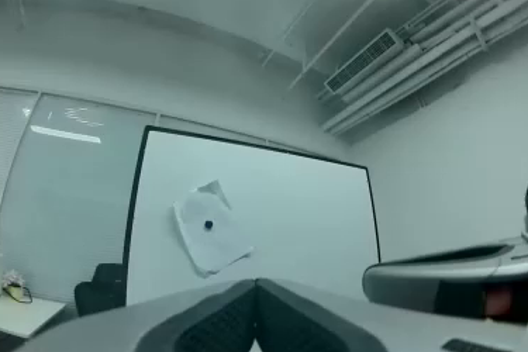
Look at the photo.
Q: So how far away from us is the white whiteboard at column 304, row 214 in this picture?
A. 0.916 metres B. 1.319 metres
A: A
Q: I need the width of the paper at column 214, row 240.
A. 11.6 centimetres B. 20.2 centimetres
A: B
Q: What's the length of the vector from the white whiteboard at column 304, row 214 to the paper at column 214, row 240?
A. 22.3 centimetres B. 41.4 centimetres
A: B
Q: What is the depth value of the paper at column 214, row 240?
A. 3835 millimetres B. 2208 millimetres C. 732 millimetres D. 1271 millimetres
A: C
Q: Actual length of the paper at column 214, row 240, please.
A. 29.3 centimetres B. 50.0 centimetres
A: A
